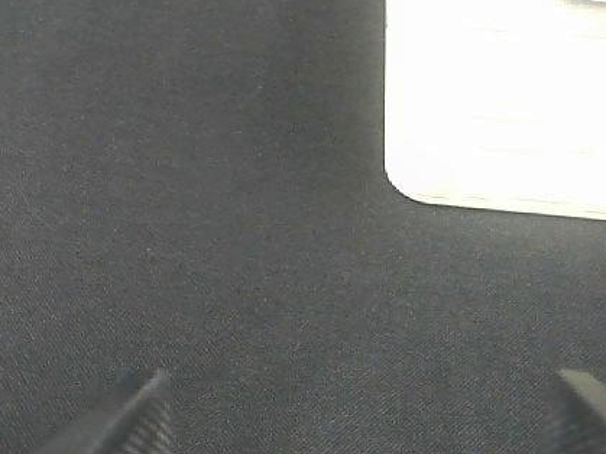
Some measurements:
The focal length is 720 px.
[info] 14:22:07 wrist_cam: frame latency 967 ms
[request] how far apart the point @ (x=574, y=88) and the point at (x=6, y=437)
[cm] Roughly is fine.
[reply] 34 centimetres.
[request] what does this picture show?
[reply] a dark textured surface with part of a bright white, round-cornered object at the top right and blurry gripper tips at the bottom corners.
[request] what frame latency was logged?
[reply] the logged frame latency was 967 ms.
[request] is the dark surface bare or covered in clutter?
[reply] it's mostly bare.
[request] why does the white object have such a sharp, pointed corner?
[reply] it doesn't, the corner you can see is rounded.
